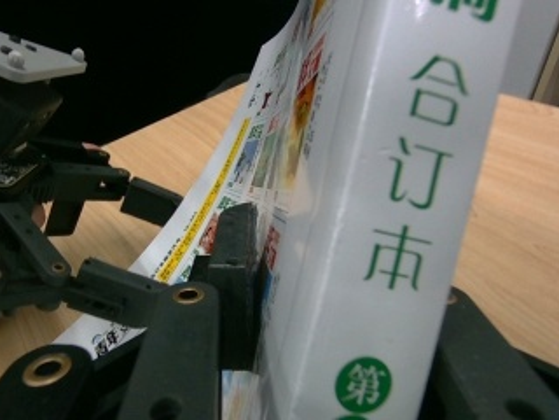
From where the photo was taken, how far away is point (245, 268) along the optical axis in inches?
3.08

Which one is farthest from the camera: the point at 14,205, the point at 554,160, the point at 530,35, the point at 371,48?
the point at 530,35

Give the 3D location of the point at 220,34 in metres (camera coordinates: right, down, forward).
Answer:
(-0.230, -0.688, 1.470)

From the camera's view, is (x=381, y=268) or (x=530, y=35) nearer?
(x=381, y=268)

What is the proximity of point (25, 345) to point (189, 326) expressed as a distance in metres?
0.214

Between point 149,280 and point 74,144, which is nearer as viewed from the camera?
point 149,280

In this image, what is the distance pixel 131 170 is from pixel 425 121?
339 mm

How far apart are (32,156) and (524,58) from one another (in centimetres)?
147.3

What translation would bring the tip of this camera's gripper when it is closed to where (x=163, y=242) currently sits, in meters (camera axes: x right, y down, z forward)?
(-0.068, 0.012, 0.099)

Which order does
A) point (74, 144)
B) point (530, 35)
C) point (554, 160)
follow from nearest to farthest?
point (74, 144) < point (554, 160) < point (530, 35)

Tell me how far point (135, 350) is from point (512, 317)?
0.211 m

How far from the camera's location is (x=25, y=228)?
15.1 centimetres

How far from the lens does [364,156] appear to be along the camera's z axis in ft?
0.163

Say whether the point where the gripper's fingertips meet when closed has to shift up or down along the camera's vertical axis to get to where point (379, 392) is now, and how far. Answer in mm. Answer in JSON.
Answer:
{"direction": "down", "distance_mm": 18}

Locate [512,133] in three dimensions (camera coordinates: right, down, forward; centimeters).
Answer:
(20.4, -6.7, 34.3)

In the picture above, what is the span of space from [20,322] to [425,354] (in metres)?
0.260

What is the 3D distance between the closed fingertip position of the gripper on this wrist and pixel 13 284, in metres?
0.107

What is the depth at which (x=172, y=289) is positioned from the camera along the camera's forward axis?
0.240 feet

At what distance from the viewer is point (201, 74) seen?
5.032 ft

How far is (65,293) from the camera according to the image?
0.146m

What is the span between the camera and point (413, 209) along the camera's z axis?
0.165 ft

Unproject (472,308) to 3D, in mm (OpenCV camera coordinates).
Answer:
(35, 18, 71)

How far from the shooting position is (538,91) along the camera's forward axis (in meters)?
1.272

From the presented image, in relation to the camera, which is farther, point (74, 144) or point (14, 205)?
point (74, 144)

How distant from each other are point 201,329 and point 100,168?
0.621 feet

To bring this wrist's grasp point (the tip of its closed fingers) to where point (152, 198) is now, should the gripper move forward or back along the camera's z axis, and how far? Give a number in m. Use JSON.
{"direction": "forward", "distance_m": 0.123}

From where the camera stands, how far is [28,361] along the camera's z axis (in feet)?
0.182
